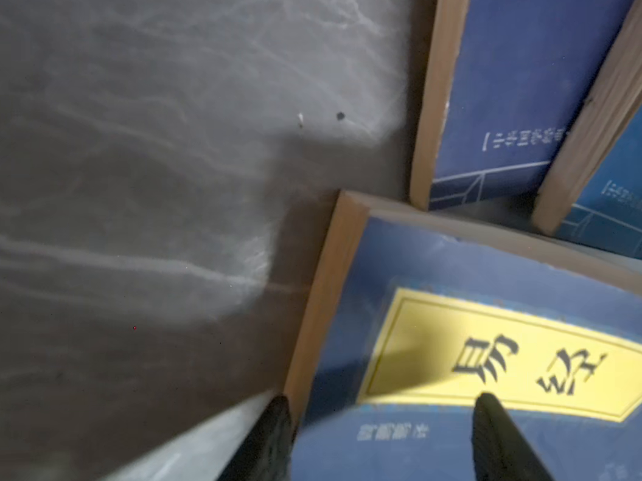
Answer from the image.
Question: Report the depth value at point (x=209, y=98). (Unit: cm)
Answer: about 8.5 cm

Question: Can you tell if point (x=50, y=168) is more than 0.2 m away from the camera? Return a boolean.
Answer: false

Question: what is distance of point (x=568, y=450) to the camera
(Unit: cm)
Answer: about 13.2 cm

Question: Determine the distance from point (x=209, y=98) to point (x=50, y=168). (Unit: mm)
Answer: about 29 mm

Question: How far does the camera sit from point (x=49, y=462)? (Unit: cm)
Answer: about 9.7 cm

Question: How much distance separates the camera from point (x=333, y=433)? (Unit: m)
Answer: about 0.101 m

